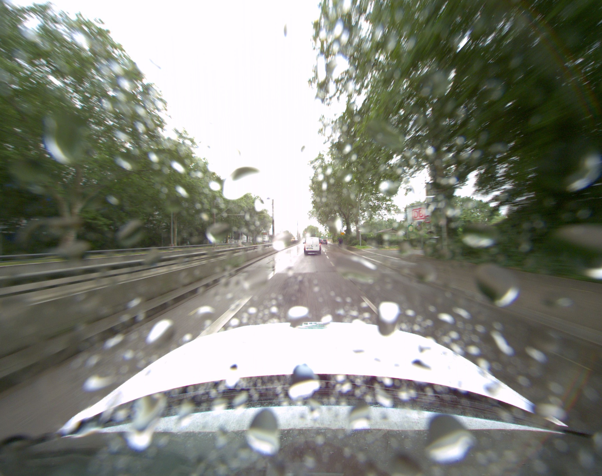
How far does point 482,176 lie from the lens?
806 centimetres

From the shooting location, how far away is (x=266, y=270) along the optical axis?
11.1m

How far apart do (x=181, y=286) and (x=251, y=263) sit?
7151 millimetres

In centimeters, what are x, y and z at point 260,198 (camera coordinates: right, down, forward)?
(-1486, -1273, 7531)

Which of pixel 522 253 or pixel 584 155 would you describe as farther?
pixel 522 253

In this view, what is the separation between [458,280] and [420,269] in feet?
8.67

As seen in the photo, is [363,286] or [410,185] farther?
[410,185]

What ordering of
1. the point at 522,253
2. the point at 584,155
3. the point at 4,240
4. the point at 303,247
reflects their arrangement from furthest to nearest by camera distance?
the point at 4,240 → the point at 303,247 → the point at 522,253 → the point at 584,155

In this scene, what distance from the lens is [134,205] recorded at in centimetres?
3595

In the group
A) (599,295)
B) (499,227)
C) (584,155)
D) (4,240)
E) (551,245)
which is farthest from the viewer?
(4,240)

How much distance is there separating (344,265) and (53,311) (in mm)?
11697

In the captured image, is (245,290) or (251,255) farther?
(251,255)

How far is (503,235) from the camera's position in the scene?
10.4m

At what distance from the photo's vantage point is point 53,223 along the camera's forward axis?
33145mm

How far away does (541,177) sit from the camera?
7.76 metres

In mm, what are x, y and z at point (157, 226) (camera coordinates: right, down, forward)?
(-32472, -2201, 49548)

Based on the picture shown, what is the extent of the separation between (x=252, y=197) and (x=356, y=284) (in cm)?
7181

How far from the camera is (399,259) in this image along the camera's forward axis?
15.4 meters

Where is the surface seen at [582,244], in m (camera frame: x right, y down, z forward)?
(9.00, 0.26, 7.30)

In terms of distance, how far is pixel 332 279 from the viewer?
27.6 feet

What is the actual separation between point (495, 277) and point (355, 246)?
97.2 feet

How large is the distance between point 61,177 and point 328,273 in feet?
108

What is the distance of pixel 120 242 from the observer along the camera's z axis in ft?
148
